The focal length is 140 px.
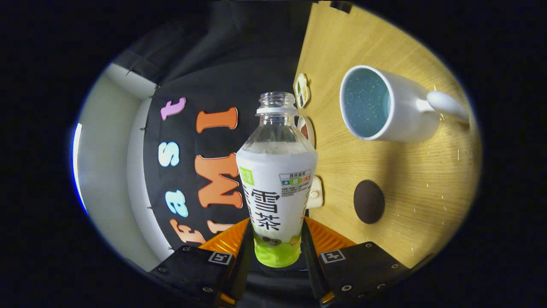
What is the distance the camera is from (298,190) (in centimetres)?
8.9

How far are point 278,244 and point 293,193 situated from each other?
0.069 metres

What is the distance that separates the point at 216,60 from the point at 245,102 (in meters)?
0.621

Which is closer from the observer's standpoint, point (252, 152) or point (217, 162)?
point (252, 152)

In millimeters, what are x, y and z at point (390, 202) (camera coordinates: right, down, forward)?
(160, 69, 140)

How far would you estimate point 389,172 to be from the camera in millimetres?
150

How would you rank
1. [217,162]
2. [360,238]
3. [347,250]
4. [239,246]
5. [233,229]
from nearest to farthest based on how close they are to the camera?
[347,250], [239,246], [233,229], [360,238], [217,162]

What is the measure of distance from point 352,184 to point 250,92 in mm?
820

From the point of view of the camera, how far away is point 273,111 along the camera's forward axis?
87 millimetres

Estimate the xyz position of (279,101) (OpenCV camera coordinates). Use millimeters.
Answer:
(2, -45, 88)

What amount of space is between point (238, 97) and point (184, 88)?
57.2 cm

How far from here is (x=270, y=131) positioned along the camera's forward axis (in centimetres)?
8.9

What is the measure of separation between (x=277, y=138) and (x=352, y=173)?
0.238 meters

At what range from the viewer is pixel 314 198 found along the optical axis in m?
0.418

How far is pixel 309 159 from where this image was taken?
0.276ft

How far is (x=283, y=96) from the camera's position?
0.086 meters

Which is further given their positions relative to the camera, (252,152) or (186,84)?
(186,84)

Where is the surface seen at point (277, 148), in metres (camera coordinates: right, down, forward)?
(0.000, -0.008, 0.082)

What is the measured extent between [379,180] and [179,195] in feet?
3.398

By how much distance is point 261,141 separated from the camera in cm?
8.6

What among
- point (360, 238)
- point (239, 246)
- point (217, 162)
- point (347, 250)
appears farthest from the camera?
point (217, 162)

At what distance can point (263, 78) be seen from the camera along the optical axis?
2.555 ft

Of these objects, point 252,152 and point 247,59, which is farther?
point 247,59
